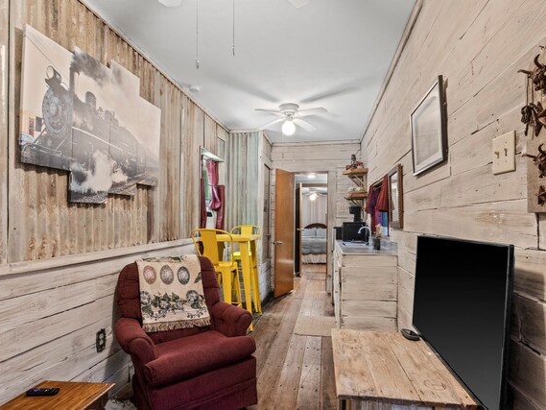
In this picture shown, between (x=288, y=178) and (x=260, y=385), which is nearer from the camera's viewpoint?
(x=260, y=385)

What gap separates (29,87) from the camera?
1.63 metres

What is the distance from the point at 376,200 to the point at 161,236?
94.5 inches

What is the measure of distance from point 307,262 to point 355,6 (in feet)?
23.1

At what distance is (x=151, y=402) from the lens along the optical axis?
1.82 m

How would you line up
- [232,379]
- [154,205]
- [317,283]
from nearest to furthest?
1. [232,379]
2. [154,205]
3. [317,283]

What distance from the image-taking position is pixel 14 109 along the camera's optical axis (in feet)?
5.22

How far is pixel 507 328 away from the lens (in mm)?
858

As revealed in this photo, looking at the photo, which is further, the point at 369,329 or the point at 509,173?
the point at 369,329

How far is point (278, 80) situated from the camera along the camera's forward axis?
3171 mm

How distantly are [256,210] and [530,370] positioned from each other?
4.20 meters

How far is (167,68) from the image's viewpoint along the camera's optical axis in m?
2.98

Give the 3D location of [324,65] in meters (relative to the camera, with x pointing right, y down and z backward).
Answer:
(0.47, -1.25, -2.87)

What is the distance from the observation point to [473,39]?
127 centimetres

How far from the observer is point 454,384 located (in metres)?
1.13

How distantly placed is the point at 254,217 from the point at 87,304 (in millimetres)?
3065

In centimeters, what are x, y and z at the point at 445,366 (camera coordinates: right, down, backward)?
(68, 64, -125)

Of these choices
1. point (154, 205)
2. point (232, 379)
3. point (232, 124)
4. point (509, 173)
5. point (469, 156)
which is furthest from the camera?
point (232, 124)

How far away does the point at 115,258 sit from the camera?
7.71ft

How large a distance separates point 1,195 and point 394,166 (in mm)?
2614

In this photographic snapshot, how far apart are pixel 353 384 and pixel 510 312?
1.93ft

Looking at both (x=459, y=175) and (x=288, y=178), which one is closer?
(x=459, y=175)

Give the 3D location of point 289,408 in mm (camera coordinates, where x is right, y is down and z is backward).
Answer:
(113, 1392, -2190)
